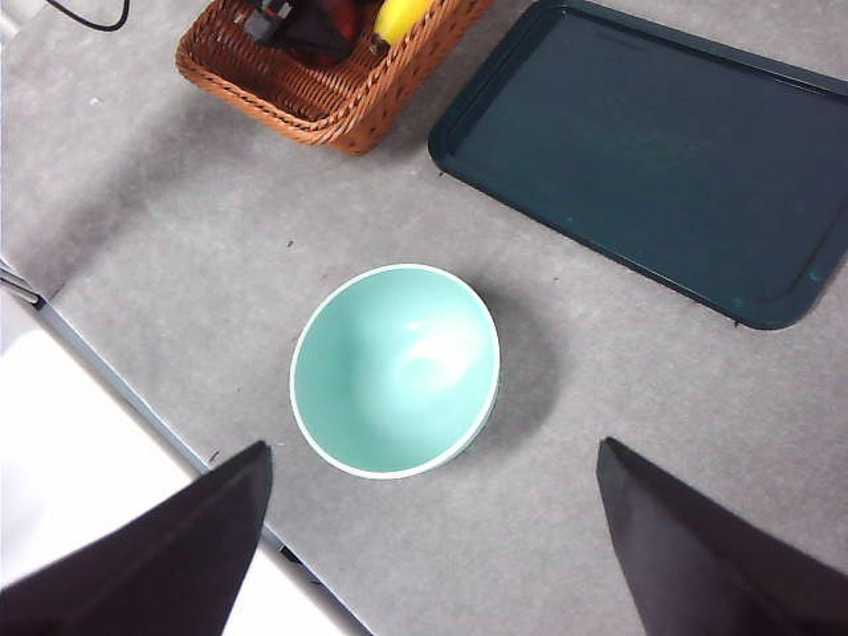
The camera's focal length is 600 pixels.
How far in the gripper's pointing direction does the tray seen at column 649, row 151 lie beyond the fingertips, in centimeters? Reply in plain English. The approach depth from the fingertips to the tray seen at column 649, row 151 is about 28.9 cm.
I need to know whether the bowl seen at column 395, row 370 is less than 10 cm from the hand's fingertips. no
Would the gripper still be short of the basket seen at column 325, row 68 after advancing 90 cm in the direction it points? no
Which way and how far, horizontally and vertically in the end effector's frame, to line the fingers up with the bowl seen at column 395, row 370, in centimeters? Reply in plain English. Aligning the claw with the bowl seen at column 395, row 370 in the gripper's frame takes 2.5 cm to the left and 9.7 cm down.
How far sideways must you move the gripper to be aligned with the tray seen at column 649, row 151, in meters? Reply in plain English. The sideways correction needed to align the end effector with the tray seen at column 649, row 151 is 0.137 m to the right.
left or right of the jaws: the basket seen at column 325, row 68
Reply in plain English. With the gripper as reference, the basket seen at column 325, row 68 sits to the left.
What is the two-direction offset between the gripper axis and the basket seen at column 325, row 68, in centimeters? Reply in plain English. In the tool frame, pointing the fingers straight at the basket seen at column 325, row 68 calls for a shift of 8.8 cm to the left and 8.4 cm up.
